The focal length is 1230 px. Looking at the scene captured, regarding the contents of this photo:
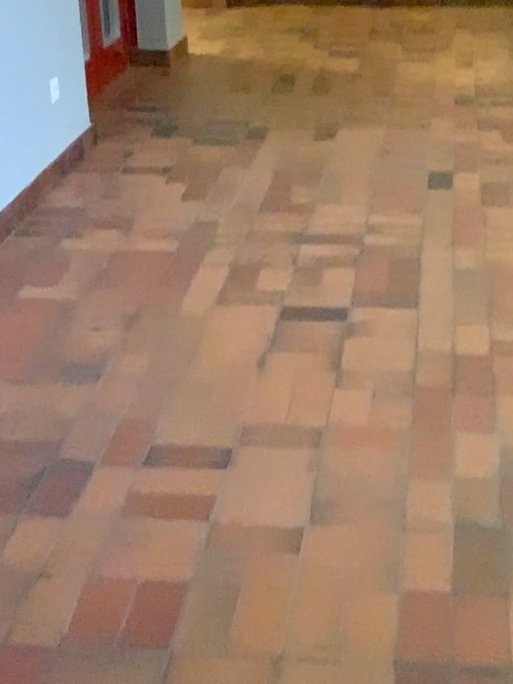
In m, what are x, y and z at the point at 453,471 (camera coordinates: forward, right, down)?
(2.75, 0.44, 0.29)

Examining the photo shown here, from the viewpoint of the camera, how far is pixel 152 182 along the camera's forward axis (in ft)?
15.4

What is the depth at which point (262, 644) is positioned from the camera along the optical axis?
2.24m

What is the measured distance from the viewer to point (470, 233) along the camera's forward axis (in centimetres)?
411

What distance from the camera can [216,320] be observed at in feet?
11.6

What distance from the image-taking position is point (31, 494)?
2.74m

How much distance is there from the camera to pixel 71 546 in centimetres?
255

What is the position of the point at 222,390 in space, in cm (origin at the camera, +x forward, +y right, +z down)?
(315, -9, 12)

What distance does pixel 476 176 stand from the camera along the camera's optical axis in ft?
15.3

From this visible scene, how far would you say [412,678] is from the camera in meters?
2.14

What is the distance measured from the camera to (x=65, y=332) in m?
3.49

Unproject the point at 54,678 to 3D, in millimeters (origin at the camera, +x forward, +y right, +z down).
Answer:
(2191, -346, 580)
